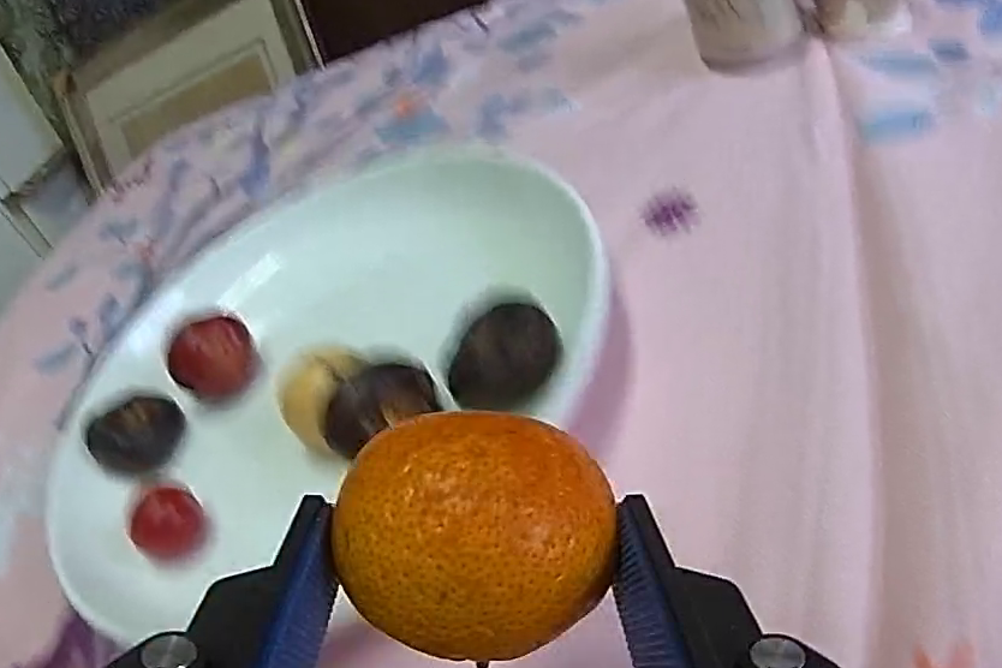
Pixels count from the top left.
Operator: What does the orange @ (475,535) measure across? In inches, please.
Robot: 1.7 in
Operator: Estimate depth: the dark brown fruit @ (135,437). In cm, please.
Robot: 29.8 cm
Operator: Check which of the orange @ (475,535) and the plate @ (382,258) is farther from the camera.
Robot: the plate
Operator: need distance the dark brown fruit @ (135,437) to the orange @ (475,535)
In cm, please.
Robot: 24.7 cm
